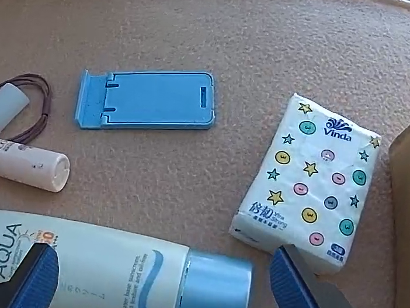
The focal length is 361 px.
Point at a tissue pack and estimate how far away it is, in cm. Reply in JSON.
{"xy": [310, 190], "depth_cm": 14.8}
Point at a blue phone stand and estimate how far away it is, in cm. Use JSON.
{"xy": [146, 100], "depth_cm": 20.2}
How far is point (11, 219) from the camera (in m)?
0.16
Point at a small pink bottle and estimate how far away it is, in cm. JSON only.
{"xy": [21, 162], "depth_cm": 18.0}
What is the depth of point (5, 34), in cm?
24.3
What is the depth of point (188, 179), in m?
0.18
